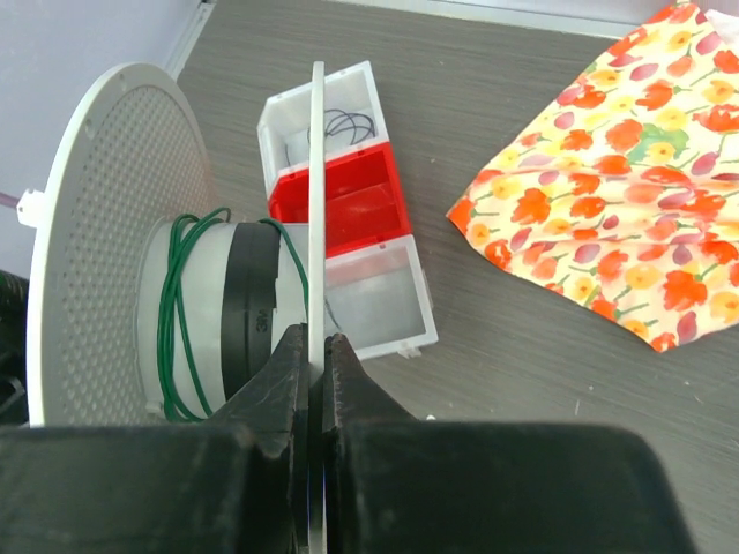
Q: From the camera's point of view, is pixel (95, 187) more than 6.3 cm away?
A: Yep
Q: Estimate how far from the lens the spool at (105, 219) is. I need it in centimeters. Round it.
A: 14
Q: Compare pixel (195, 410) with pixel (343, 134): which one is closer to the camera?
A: pixel (195, 410)
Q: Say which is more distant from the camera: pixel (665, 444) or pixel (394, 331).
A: pixel (394, 331)
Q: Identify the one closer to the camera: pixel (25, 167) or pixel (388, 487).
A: pixel (388, 487)
